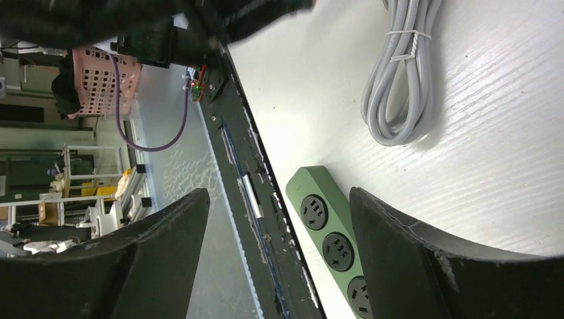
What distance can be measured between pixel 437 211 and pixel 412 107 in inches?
3.38

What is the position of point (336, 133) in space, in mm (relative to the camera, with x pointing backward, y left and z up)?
(-305, -60, 29)

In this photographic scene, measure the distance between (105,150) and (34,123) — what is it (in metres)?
1.106

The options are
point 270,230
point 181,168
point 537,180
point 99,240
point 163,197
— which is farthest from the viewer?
point 163,197

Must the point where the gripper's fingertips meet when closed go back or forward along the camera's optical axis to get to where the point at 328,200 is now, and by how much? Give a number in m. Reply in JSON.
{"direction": "forward", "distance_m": 0.132}

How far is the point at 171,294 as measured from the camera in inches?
3.92

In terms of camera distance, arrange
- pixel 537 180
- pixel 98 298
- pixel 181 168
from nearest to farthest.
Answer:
pixel 98 298 < pixel 537 180 < pixel 181 168

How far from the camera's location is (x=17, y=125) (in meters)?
4.423

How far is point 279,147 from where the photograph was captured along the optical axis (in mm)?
379

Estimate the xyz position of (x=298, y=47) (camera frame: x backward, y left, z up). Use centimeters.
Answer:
(-34.9, -2.2, 13.8)

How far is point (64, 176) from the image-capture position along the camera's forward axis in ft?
13.654

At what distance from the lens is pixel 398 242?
87mm

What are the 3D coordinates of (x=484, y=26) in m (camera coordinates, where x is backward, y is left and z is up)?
(-0.203, -0.146, 0.095)

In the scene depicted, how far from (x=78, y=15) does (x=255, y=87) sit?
0.240 metres

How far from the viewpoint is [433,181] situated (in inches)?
9.10

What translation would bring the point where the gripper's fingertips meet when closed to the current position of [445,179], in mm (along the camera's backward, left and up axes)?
(-74, -131, 2)

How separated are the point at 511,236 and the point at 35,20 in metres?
0.349

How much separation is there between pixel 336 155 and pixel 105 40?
23.7cm

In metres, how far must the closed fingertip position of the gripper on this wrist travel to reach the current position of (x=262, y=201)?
0.261

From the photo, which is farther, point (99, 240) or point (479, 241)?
point (479, 241)

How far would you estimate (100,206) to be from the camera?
11.250 feet

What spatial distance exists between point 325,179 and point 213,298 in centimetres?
35.6

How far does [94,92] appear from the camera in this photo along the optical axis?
0.838 metres

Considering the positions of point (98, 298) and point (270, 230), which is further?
point (270, 230)

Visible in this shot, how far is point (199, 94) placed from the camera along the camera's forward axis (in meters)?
0.538

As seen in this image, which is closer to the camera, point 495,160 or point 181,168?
point 495,160

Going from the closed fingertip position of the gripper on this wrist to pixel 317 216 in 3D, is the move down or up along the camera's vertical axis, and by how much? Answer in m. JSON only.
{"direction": "down", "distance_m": 0.039}
